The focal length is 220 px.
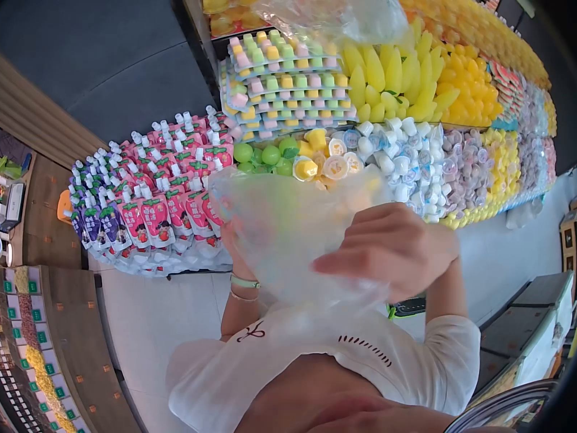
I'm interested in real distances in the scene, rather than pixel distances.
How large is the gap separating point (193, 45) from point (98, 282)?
198.6 centimetres

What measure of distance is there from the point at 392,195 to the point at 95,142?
788mm

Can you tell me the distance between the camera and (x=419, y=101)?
44.9 centimetres

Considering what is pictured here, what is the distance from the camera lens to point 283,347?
0.812 ft

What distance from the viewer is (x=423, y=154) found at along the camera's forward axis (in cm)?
49.6

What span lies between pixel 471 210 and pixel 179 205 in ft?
3.00

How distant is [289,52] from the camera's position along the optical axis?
0.35m

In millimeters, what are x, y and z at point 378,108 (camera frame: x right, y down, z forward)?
(217, -250, 445)

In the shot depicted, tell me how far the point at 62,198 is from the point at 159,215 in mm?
1679

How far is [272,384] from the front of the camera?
0.18m

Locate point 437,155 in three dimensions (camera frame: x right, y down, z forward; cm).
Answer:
(41.4, -16.2, 48.5)

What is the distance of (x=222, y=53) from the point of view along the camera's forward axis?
17.95 inches

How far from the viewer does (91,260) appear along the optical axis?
139.0 centimetres

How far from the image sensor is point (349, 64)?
409 mm

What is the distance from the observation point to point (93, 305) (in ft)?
3.70

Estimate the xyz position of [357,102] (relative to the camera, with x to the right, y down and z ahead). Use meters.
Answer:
(0.165, -0.260, 0.443)
